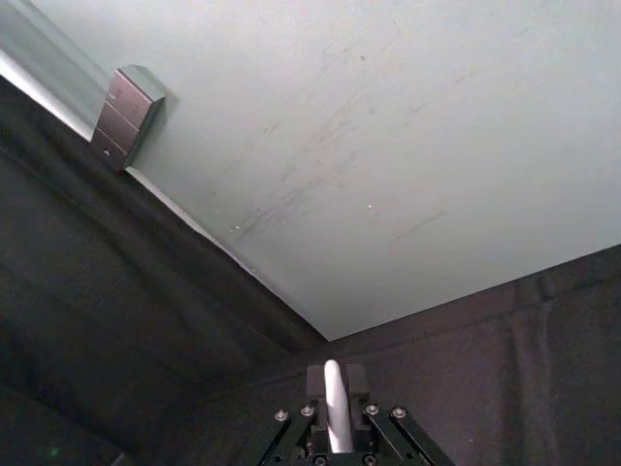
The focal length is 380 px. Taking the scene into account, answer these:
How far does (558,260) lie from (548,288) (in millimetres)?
433

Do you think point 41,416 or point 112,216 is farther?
point 112,216

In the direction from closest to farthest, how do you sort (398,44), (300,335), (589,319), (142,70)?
(589,319), (398,44), (142,70), (300,335)

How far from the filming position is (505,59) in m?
0.53

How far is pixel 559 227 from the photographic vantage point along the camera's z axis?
25.61 inches

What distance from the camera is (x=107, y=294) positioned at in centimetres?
90.1

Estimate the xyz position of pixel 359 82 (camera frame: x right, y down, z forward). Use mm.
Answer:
(80, -246, 618)

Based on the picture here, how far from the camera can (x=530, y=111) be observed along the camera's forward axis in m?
0.56

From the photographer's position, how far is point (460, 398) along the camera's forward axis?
1.078ft

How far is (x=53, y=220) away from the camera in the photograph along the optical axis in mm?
870

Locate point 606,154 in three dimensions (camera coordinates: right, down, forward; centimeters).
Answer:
(43.6, -11.6, 55.6)

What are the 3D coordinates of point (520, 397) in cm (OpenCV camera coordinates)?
(16.1, 12.5, 28.9)

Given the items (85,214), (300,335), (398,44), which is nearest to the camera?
(398,44)

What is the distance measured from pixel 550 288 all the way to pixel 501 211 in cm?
37.1

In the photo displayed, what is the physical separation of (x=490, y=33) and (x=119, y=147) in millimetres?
763

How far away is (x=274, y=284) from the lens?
1.04 metres

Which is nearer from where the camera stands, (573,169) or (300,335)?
(573,169)

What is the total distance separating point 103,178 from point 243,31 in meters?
0.52

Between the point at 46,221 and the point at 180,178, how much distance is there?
0.32 m

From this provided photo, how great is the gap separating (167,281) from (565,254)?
87.0 cm

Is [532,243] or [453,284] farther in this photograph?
[453,284]

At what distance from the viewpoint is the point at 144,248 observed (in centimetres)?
94.6

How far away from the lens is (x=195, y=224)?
0.99 meters
